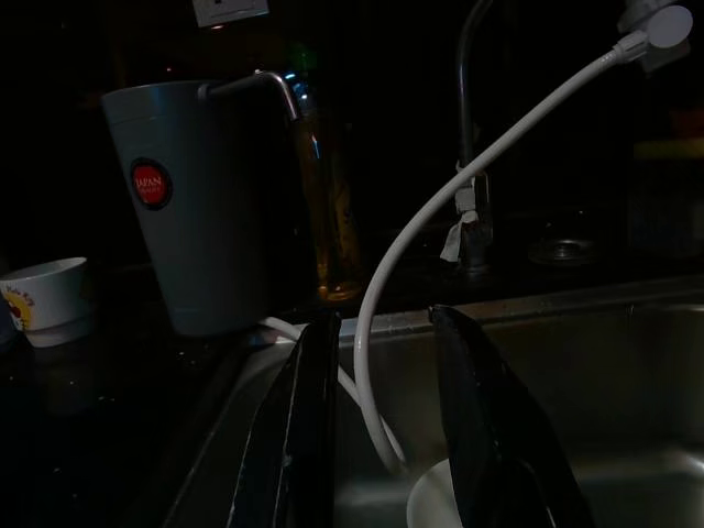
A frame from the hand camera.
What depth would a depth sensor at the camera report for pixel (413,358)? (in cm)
41.6
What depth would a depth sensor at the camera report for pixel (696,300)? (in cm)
40.2
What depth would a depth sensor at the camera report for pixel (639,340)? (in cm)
40.1
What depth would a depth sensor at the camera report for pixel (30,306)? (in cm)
46.6
